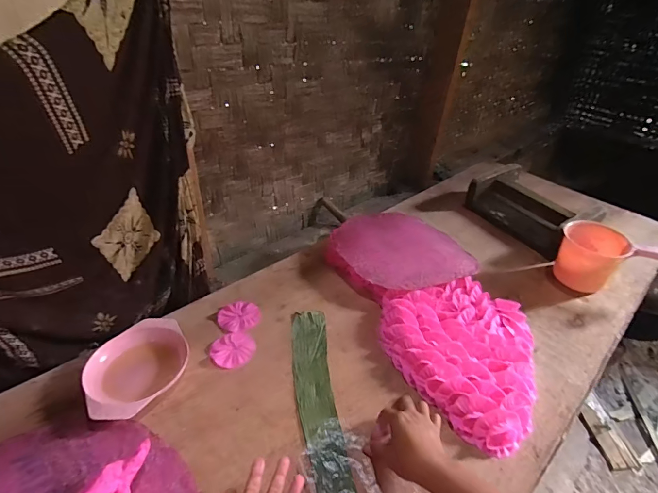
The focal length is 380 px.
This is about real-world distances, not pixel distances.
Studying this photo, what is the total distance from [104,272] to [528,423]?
29.11 inches

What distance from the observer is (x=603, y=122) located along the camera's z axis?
6.891 feet

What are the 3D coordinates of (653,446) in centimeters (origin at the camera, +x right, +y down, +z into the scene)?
(138.1, 85.2, 150.0)

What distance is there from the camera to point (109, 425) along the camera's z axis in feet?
1.897

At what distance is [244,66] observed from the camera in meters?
0.820

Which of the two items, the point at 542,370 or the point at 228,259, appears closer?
the point at 542,370

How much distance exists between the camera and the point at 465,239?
3.399 feet

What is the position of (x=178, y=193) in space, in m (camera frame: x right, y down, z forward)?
(-0.261, -0.093, 0.697)

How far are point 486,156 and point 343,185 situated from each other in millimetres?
927

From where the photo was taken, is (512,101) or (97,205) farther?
(512,101)

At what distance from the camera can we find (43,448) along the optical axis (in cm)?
55.1

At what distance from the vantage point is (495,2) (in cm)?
124.7

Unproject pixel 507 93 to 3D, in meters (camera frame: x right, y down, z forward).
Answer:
(0.814, -0.693, 1.665)

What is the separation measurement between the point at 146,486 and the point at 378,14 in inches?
42.59

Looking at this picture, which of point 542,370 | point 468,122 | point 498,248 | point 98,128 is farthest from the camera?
point 468,122

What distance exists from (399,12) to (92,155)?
2.794ft

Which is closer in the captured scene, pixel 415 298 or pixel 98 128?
pixel 98 128

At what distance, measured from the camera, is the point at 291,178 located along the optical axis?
1.072m

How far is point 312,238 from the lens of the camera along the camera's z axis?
44.77 inches

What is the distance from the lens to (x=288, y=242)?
112.6cm

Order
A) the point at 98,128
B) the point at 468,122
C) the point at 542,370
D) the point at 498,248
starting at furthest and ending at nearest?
the point at 468,122
the point at 498,248
the point at 542,370
the point at 98,128

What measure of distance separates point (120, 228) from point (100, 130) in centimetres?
16.2

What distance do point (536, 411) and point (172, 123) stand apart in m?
0.761
